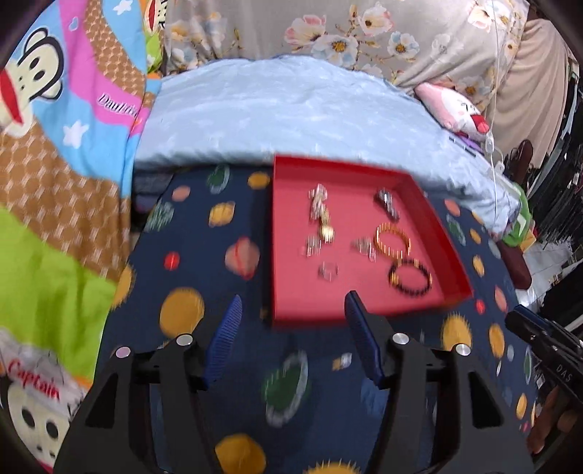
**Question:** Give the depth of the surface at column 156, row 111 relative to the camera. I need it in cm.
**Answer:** It's 40 centimetres away.

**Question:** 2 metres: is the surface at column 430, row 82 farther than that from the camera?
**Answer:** no

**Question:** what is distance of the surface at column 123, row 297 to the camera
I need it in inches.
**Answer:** Estimated at 8 inches.

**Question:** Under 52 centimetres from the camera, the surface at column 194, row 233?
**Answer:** yes

